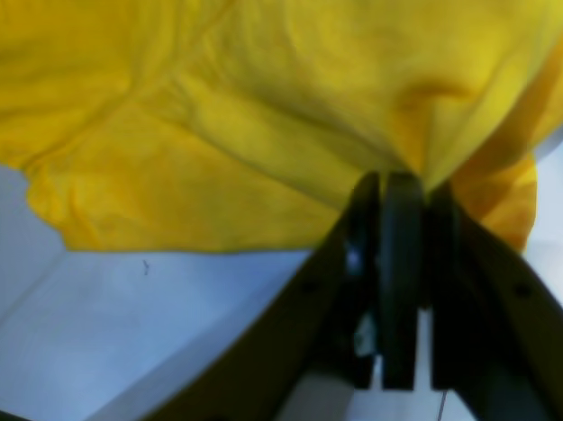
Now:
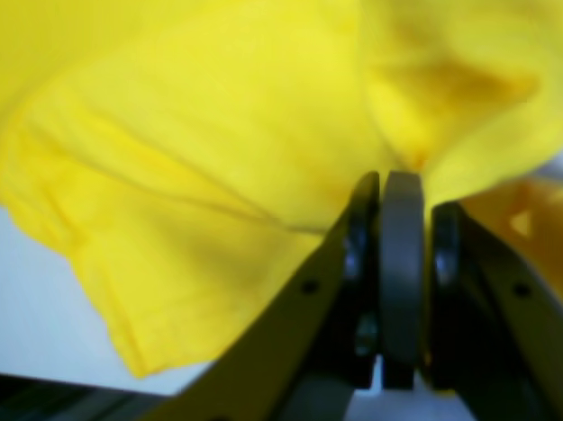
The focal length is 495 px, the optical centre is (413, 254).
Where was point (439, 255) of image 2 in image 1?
on the gripper
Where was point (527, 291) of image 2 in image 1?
on the gripper
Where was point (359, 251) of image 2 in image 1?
on the gripper
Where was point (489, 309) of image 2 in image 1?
on the gripper
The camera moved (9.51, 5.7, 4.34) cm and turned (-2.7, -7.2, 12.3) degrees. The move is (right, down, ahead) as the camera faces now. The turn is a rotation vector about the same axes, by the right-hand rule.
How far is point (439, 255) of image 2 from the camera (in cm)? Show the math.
Match in image 1: it moves with the camera, so can't triangulate
Depth by eye: about 9.4 cm
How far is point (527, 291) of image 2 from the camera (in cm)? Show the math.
Match in image 1: it moves with the camera, so can't triangulate
Depth by eye: about 8.4 cm
